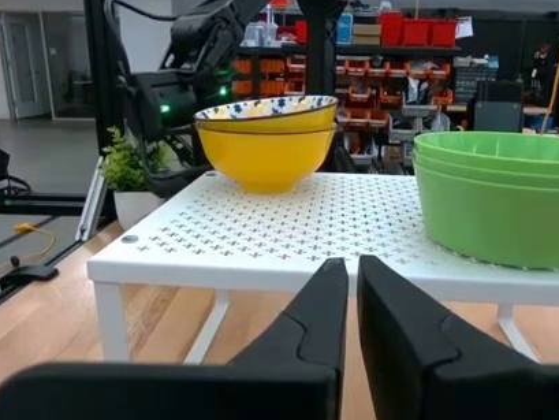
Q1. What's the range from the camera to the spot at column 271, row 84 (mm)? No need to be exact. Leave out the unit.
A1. 2707

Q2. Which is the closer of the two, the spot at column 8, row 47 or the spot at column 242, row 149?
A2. spot at column 242, row 149

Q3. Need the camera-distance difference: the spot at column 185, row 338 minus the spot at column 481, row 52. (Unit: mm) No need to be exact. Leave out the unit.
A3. -3983

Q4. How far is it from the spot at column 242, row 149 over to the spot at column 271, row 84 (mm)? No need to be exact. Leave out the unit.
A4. 2453

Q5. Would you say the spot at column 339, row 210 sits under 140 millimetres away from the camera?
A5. Nope

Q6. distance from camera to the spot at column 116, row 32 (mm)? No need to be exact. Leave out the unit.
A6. 678

